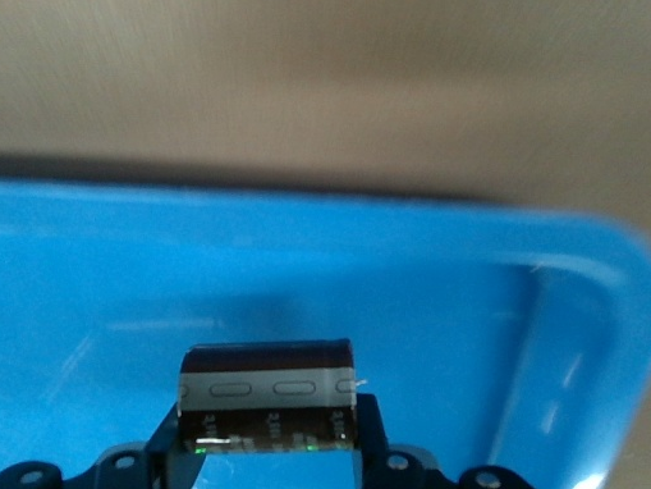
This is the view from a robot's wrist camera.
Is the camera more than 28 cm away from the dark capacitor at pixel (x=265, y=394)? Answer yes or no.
No
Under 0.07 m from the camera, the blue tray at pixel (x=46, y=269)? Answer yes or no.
No
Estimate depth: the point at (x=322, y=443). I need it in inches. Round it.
5 in
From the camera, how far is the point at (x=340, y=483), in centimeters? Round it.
21 cm
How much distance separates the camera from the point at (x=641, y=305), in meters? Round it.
0.14 m
